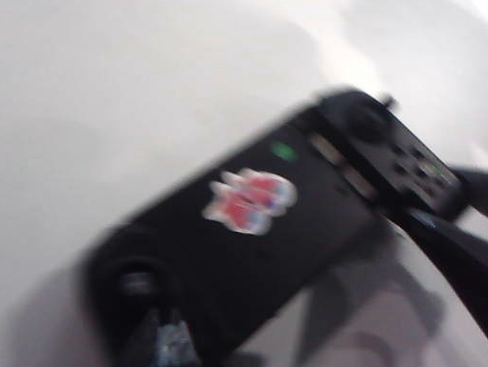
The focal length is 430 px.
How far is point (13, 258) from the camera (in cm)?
21.8
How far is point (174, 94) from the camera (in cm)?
28.1
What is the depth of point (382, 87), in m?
0.341
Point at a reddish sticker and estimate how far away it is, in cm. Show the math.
Location: (250, 196)
Endpoints: (212, 191), (285, 211)
Span in pixels = √((285 − 212)² + (211 − 191)²) = 76 px
Actual span ≈ 4.2 cm
Distance = focal length × actual span ÷ span in pixels = 430 × 4.2 ÷ 76 = 23.8 cm
